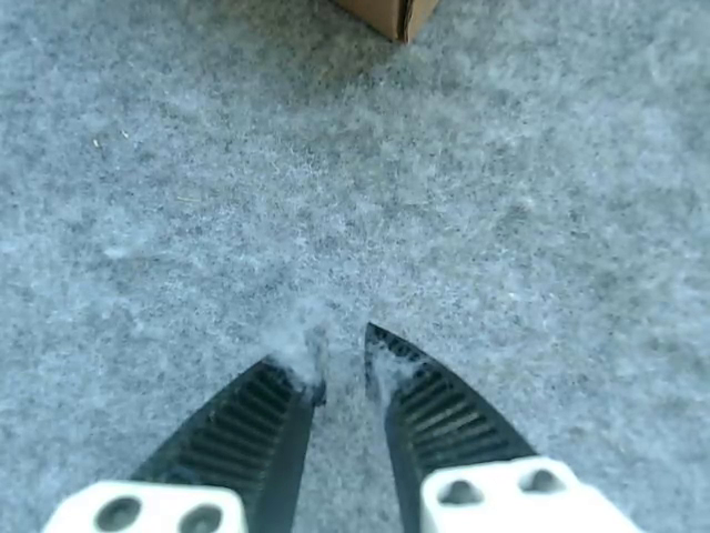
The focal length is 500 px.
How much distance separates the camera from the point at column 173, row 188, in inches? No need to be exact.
5

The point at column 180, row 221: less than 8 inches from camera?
yes

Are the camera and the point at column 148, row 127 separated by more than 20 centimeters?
no

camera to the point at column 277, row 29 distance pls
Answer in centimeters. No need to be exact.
14

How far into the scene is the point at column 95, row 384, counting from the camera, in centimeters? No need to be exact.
14

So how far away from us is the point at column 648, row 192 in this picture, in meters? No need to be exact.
0.13

